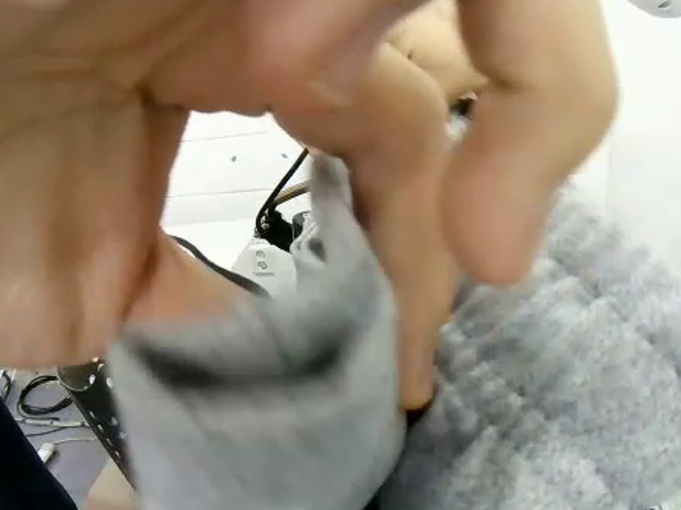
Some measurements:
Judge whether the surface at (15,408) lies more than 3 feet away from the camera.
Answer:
yes
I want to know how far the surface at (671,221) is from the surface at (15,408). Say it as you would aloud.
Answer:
nine feet
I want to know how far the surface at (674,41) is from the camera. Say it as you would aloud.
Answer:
five feet
